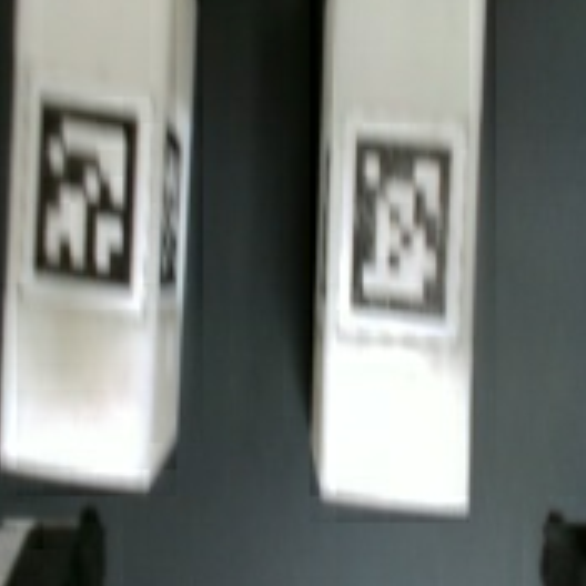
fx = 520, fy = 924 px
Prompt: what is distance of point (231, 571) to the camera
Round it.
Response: 14 cm

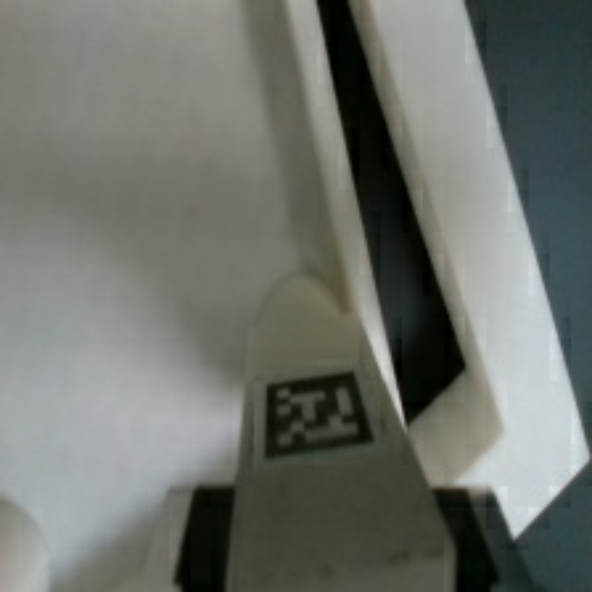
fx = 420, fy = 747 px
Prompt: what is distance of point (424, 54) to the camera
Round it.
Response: 11 cm

